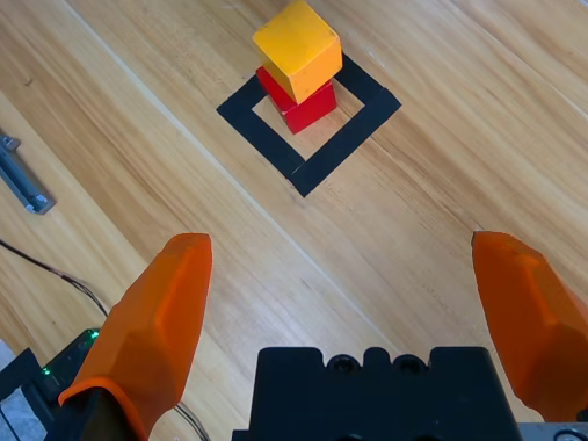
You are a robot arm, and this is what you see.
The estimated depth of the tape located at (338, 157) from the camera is 34cm.
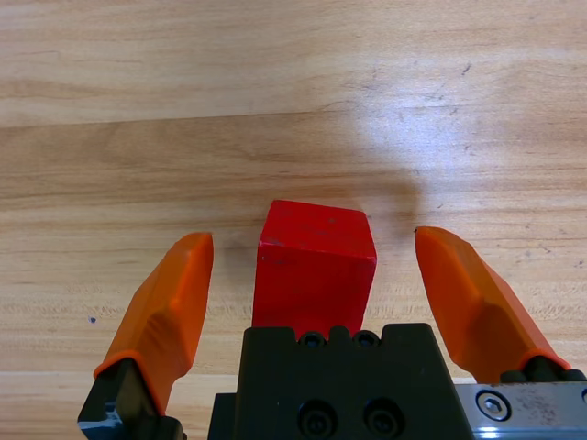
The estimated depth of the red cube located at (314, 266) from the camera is 11cm.
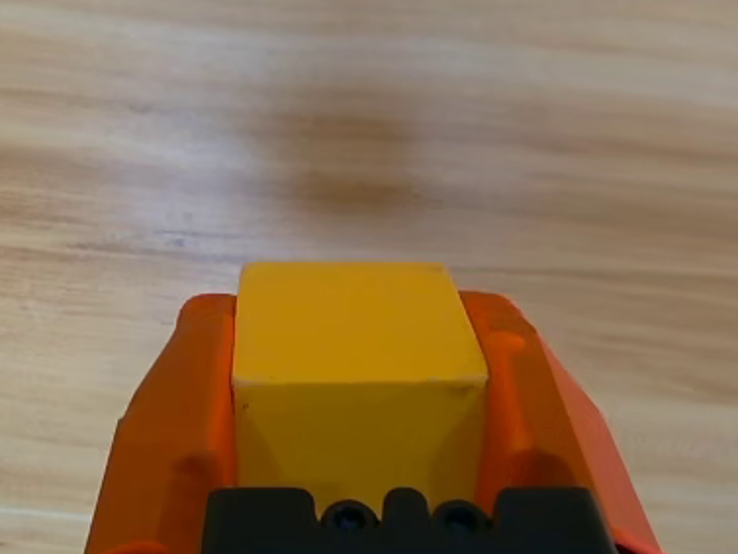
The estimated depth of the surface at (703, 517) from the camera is 27cm.
